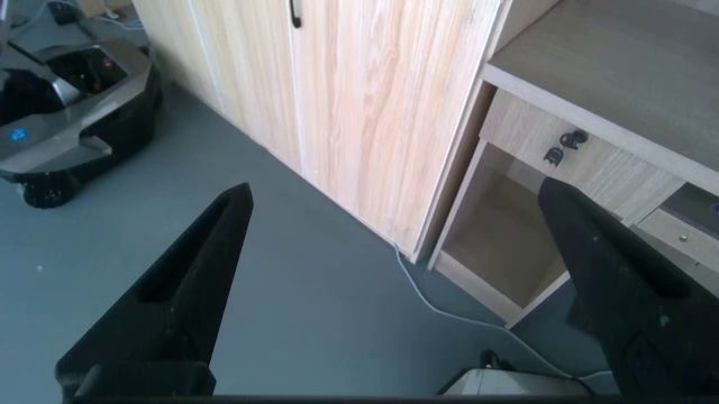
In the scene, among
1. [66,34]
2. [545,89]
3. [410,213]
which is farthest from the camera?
[66,34]

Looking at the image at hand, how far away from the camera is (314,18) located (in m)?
0.79

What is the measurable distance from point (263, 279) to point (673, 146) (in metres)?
1.02

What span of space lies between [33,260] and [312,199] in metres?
0.90

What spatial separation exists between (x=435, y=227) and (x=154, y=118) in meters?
1.18

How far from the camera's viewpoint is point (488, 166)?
2.719 feet

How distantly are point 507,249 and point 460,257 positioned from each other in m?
0.14

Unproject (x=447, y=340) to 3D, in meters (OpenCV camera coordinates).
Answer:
(0.252, 0.377, 1.055)

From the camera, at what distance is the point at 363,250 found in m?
1.23

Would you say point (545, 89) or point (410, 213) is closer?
point (545, 89)

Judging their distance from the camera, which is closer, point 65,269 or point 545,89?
point 545,89

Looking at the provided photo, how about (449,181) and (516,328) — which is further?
(516,328)

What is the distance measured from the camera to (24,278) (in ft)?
3.63

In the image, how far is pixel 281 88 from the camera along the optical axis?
41.27 inches

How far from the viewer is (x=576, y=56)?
1.983 feet

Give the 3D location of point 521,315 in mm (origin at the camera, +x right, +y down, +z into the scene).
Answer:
(429, 283, 974)

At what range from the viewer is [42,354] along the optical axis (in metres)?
0.98

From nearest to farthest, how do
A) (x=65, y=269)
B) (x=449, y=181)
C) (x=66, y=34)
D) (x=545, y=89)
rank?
(x=545, y=89), (x=449, y=181), (x=65, y=269), (x=66, y=34)

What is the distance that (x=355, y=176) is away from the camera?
106.1 centimetres

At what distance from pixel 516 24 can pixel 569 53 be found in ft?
0.34

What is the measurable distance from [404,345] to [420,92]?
2.290ft

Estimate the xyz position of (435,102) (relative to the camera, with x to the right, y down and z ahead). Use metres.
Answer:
(0.143, -0.202, 0.696)

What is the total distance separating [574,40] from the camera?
24.91 inches
